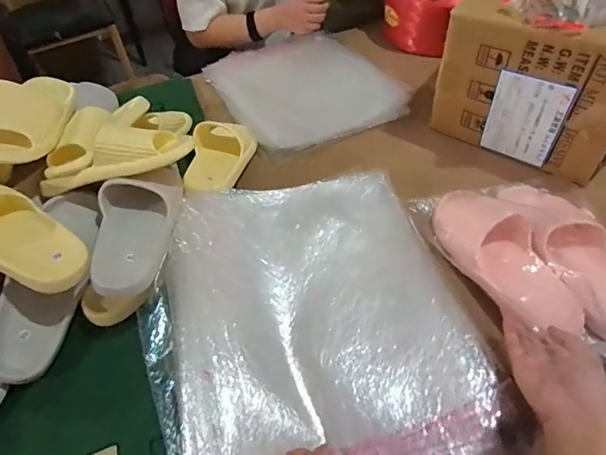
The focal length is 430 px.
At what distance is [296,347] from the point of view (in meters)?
0.546

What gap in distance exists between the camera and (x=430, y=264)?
23.43 inches

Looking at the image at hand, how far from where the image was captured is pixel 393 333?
54.7cm

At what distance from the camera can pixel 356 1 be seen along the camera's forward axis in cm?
104.1

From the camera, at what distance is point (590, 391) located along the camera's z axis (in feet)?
1.372

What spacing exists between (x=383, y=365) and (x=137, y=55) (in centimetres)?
195.4

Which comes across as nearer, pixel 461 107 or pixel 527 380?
pixel 527 380

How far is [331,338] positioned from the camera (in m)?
0.550

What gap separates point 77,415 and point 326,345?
1.036 feet

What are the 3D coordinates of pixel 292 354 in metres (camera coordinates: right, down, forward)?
(-0.014, 0.154, 0.541)

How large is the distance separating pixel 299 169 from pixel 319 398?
40.0 cm

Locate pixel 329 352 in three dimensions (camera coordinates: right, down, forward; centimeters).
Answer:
(3.1, 15.1, 54.0)

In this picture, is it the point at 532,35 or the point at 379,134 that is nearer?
the point at 532,35

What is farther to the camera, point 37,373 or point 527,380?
point 37,373

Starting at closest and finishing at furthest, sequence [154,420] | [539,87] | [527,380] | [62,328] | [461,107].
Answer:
1. [527,380]
2. [154,420]
3. [62,328]
4. [539,87]
5. [461,107]

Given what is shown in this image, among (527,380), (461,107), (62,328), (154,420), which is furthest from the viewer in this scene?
(461,107)

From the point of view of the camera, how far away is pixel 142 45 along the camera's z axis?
1936 millimetres

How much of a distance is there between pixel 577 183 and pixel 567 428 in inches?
17.18

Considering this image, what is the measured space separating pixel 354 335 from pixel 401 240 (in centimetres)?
15.7

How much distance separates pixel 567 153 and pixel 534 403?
42.6 centimetres

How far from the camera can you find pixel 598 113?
60.7 cm

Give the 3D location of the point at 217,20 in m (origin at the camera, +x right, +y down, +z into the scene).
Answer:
(-0.210, -0.508, 1.008)

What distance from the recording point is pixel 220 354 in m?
0.510
